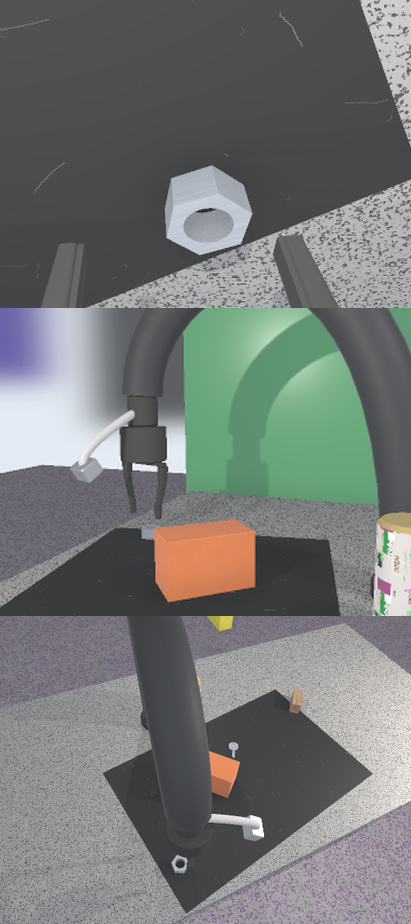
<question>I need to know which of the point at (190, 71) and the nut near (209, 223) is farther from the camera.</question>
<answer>The nut near (209, 223).</answer>
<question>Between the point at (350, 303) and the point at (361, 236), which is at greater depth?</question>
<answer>The point at (350, 303).</answer>
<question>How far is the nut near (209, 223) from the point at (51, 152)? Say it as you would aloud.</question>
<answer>Three inches.</answer>
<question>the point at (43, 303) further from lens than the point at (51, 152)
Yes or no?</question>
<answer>No.</answer>
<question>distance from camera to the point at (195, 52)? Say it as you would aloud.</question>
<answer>Five inches.</answer>
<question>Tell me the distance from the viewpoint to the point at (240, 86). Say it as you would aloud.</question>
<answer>Six inches.</answer>
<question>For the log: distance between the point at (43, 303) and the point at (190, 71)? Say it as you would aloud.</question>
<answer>Three inches.</answer>
